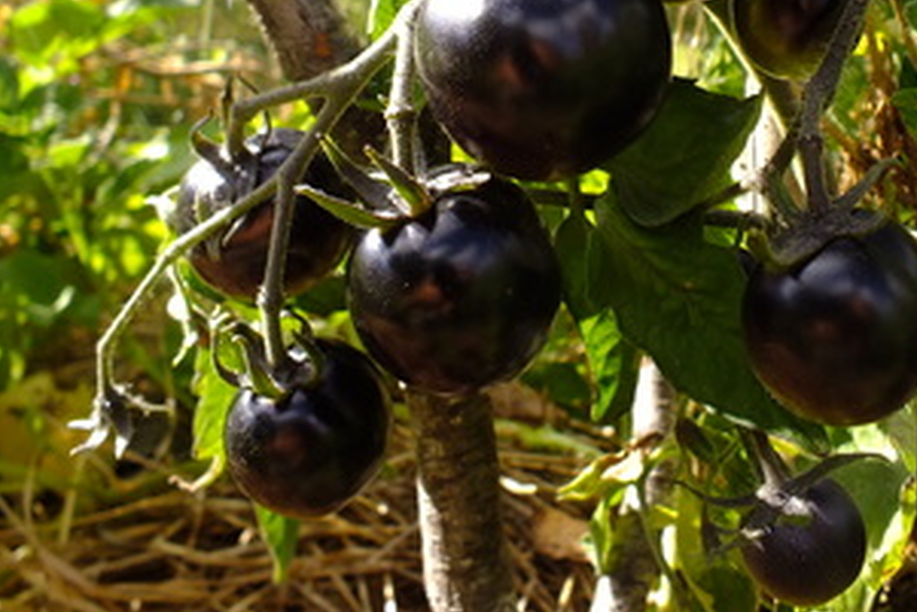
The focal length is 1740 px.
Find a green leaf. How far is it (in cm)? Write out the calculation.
Location: (683, 312)
Endpoints: (601, 199), (790, 433)
Span in pixels = √((790 - 601)² + (433 - 199)²) = 301 px
True span ≈ 4.8 cm
Distance from the camera = focal length · true span / span in pixels = 1740 · 4.8 / 301 = 27.7 cm
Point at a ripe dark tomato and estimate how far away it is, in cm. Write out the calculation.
Location: (543, 62)
Endpoints: (418, 74), (668, 47)
Span in pixels = √((668 - 418)² + (74 - 47)²) = 251 px
True span ≈ 3.2 cm
Distance from the camera = focal length · true span / span in pixels = 1740 · 3.2 / 251 = 22.2 cm
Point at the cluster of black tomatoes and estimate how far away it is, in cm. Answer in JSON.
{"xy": [568, 117], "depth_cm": 22.4}
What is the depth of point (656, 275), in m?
0.277
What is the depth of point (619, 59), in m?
0.223
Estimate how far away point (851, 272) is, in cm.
23.8
